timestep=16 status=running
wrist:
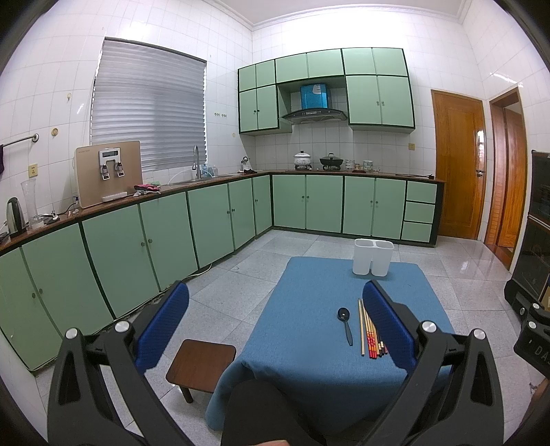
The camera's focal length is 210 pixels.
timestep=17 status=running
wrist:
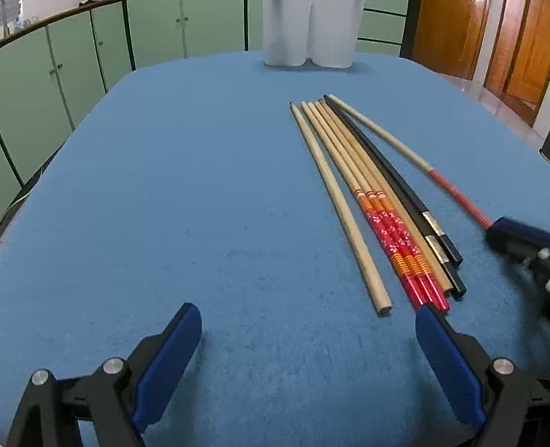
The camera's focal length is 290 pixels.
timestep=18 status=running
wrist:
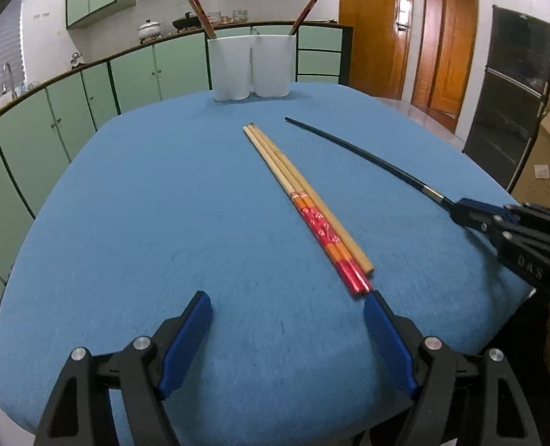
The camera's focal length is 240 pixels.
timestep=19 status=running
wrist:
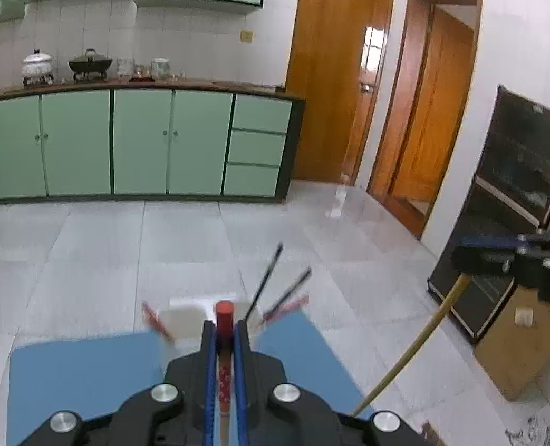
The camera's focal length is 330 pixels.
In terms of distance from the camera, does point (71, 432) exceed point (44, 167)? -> no
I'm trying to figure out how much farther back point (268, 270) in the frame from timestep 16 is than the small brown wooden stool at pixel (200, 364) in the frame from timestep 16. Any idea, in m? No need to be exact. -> approximately 1.2 m
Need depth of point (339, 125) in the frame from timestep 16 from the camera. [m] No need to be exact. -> approximately 2.6 m
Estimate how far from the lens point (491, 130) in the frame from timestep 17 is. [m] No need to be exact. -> approximately 0.3 m
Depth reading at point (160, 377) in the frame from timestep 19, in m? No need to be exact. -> approximately 0.4 m
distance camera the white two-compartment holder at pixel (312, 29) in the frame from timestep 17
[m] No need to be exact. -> approximately 0.4 m
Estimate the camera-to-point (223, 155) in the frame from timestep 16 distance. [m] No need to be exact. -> approximately 2.6 m
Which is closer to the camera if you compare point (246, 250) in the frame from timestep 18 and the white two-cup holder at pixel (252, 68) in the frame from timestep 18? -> point (246, 250) in the frame from timestep 18
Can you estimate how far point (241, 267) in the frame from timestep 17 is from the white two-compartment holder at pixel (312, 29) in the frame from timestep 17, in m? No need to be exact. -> approximately 0.4 m
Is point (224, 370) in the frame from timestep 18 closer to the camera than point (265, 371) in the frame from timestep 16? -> yes
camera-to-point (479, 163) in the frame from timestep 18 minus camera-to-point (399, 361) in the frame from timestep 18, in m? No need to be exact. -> approximately 1.1 m
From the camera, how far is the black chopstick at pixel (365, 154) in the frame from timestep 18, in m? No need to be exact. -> approximately 0.2 m
